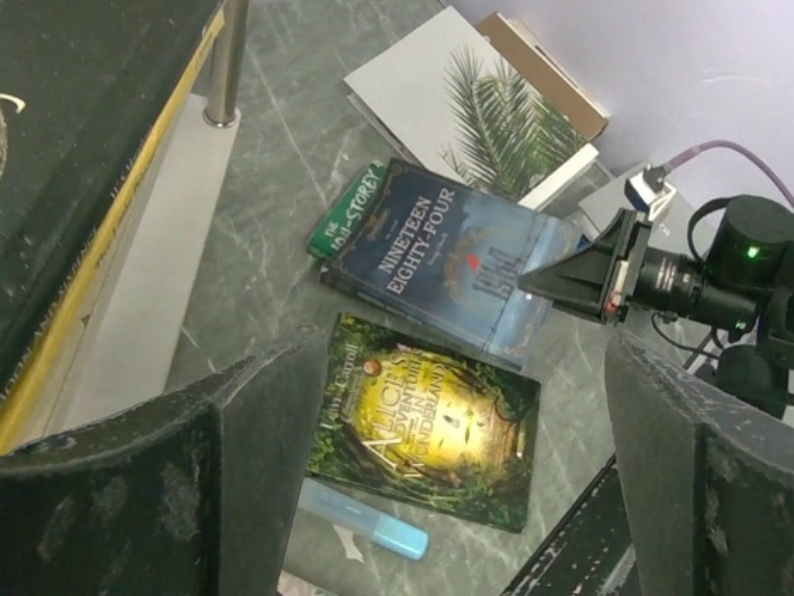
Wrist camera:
Does the distance from the fingertips to the green-gold book at column 429, row 420, in a straight line, come to more than 100 cm? Return a boolean. False
Is the blue book at column 457, row 259 to be moved right or left in the image to line up with the gripper, which stays still? right
Picture-wise, is the blue book at column 457, row 259 up or down from the green-gold book at column 429, row 420? up
moving the gripper 48 cm forward: do the fingertips end up short of the blue book at column 457, row 259? Return a boolean. False
